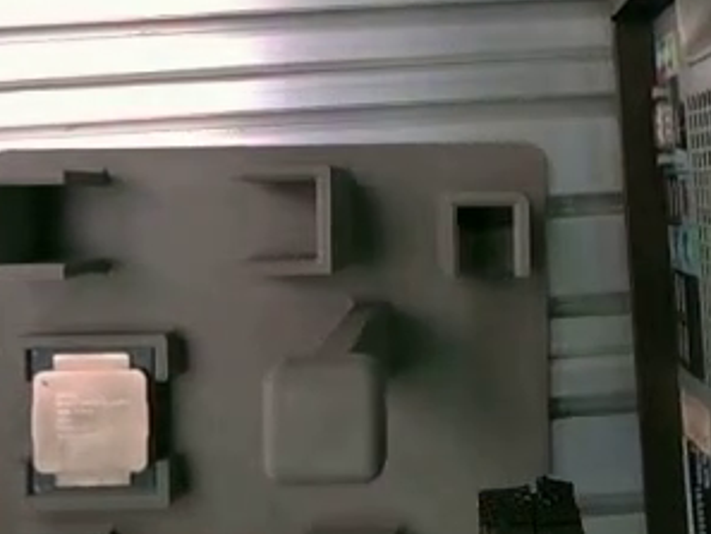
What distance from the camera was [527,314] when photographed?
37.2cm

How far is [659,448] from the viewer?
360 millimetres

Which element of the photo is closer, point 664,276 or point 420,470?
point 664,276

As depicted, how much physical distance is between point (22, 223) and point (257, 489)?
5.32 inches

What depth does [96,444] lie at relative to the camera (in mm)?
375

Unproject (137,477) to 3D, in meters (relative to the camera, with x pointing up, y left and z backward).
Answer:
(-0.078, 0.080, -0.378)

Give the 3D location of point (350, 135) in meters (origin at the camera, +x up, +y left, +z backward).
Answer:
(0.053, 0.001, -0.379)

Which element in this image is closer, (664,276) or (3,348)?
(664,276)

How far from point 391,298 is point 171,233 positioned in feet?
0.293

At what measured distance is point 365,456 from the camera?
9.40 inches

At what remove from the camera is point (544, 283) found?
1.217 feet

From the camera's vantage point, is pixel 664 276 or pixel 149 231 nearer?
pixel 664 276

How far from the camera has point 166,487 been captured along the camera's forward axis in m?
0.377

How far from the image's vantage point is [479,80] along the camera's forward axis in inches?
14.62

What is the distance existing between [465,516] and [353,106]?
0.166 meters

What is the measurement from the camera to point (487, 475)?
0.378 meters

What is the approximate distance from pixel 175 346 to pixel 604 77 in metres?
0.198

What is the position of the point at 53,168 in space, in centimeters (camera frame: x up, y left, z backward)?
(3.9, 11.6, -38.3)

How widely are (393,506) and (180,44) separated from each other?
0.657 ft

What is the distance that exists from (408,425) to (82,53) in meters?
0.195

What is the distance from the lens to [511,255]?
35.7cm
